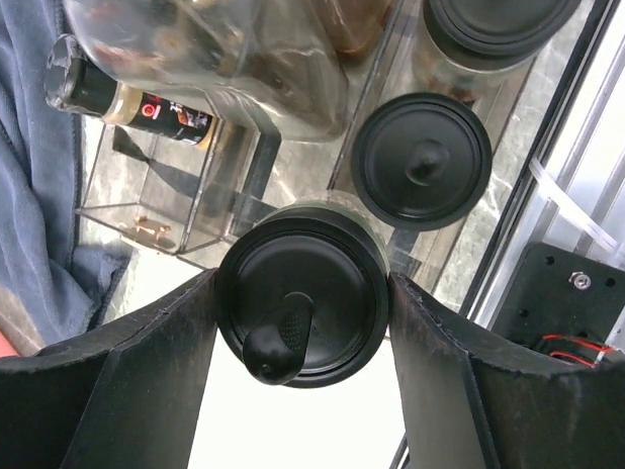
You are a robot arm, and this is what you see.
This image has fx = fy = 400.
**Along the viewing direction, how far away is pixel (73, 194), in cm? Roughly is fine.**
The camera is 33 cm from pixel (73, 194).

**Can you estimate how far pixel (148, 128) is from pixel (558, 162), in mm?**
That's roughly 271 mm.

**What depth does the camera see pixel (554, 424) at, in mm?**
It's 48 mm away.

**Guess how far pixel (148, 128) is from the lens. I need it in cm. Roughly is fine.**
Looks like 25 cm.

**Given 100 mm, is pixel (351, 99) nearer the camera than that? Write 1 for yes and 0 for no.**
0

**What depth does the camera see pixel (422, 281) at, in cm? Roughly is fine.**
The camera is 29 cm from pixel (422, 281).

